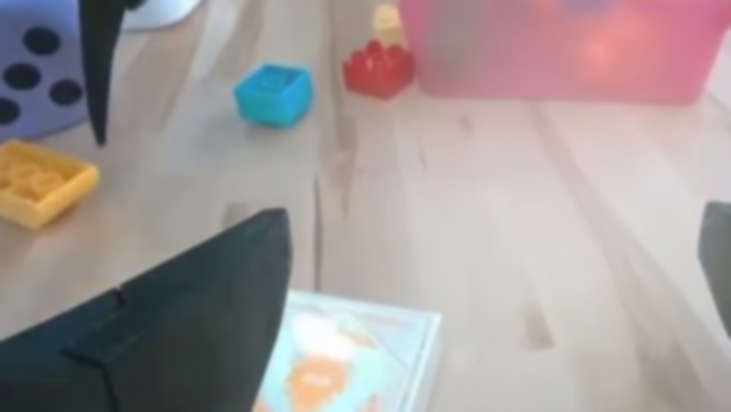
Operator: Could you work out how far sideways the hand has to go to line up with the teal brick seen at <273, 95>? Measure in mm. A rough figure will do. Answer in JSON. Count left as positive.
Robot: {"left_mm": 112}
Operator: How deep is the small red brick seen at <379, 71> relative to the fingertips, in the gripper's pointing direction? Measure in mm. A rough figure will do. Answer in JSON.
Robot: {"value_mm": 256}
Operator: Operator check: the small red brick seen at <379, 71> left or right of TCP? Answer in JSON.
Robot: {"value": "left"}
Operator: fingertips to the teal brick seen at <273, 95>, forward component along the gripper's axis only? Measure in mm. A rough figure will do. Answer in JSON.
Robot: {"value_mm": 231}
